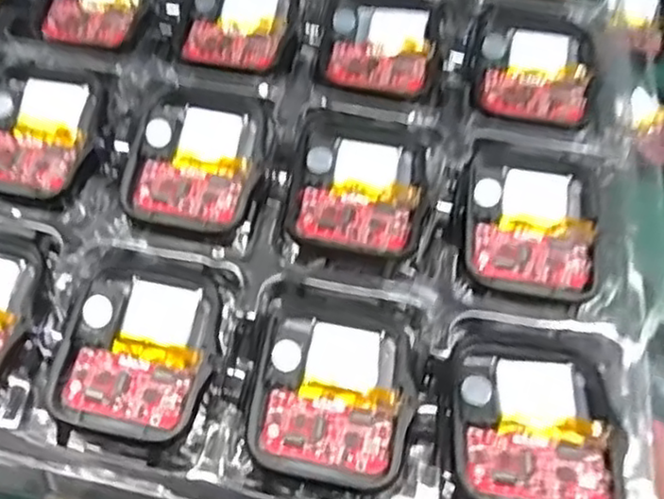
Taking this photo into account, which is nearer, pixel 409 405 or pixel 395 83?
pixel 409 405

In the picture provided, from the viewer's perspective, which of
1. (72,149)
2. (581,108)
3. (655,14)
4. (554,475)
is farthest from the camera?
(655,14)

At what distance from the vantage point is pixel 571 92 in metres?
0.21

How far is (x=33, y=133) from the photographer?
19.2 cm

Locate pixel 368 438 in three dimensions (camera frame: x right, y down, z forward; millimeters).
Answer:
(8, 43, 170)

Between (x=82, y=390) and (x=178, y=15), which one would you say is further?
(x=178, y=15)

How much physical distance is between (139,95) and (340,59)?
2.55 inches

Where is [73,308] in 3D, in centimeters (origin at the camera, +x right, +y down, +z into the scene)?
(-6.7, 1.5, 17.2)

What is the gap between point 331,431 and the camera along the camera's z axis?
170 millimetres

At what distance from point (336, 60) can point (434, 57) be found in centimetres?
3.2

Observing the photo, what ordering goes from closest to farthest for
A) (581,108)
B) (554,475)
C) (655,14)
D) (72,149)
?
(554,475)
(72,149)
(581,108)
(655,14)

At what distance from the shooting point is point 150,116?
195 millimetres

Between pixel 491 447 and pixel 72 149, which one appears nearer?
pixel 491 447

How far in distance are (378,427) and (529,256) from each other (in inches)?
2.50

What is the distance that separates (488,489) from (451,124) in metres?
0.10

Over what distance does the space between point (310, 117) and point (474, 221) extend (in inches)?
2.21

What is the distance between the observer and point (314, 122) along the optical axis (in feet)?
0.66

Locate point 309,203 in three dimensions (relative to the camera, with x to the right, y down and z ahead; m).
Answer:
(-0.007, -0.014, 0.191)

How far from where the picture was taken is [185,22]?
213 mm

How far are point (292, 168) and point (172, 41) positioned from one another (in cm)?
6.2

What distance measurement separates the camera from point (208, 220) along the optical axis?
0.620 ft

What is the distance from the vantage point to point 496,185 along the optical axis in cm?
19.9

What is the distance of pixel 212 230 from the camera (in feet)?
0.62
